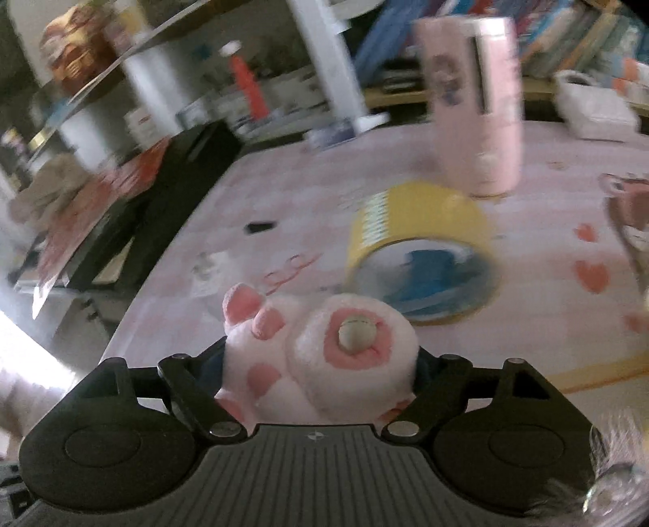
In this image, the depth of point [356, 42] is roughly 39.4 centimeters.
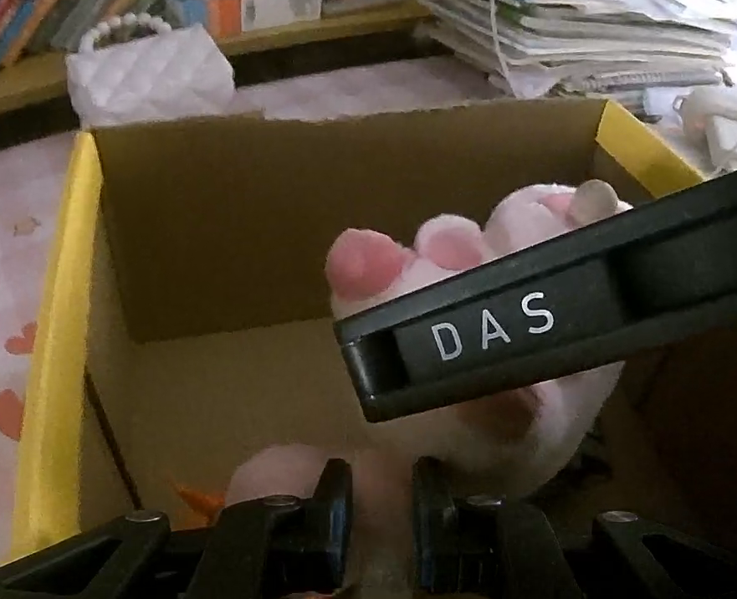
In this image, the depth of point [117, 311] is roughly 25.3 centimeters.
